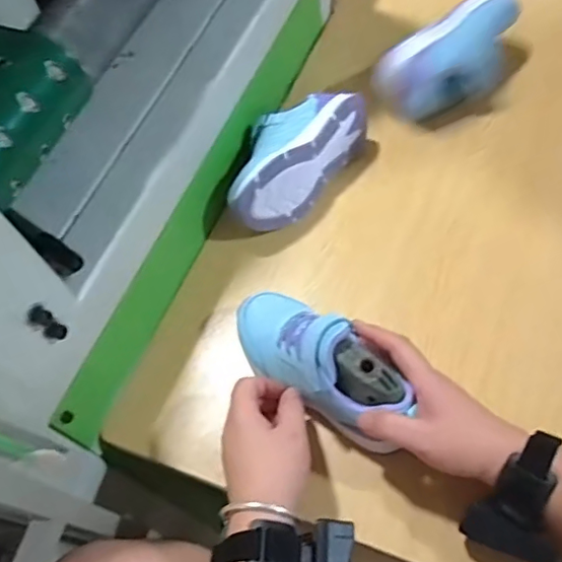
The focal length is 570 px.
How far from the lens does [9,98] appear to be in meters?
0.431

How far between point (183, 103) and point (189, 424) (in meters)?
0.310

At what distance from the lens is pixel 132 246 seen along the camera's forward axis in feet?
1.704

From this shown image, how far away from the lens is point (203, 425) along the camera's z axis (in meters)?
0.546

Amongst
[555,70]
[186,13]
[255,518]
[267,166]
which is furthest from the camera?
[555,70]

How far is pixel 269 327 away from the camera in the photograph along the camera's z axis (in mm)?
536

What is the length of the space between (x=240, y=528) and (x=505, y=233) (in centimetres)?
43.0

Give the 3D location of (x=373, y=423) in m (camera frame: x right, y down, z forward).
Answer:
(0.075, 0.115, 0.445)

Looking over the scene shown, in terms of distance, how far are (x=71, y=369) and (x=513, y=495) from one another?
36.2cm

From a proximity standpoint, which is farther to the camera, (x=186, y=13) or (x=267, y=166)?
(x=186, y=13)

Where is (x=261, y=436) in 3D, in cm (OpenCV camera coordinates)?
(-1.4, 12.5, 44.5)

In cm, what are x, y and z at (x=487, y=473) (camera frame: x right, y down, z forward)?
(15.7, 14.7, 41.3)

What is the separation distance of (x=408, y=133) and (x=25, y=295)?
1.576 feet

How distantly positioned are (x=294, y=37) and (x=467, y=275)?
1.219 feet

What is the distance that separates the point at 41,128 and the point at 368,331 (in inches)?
11.60

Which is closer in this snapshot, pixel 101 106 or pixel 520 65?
pixel 101 106

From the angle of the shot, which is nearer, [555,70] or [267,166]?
[267,166]

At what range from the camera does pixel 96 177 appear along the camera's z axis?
541 mm

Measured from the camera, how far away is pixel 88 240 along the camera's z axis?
19.67 inches

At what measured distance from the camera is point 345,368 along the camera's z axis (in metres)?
0.459

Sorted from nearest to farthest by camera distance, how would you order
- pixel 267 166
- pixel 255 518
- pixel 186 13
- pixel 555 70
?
pixel 255 518
pixel 267 166
pixel 186 13
pixel 555 70

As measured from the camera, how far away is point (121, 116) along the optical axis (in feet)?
1.906

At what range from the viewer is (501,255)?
614mm
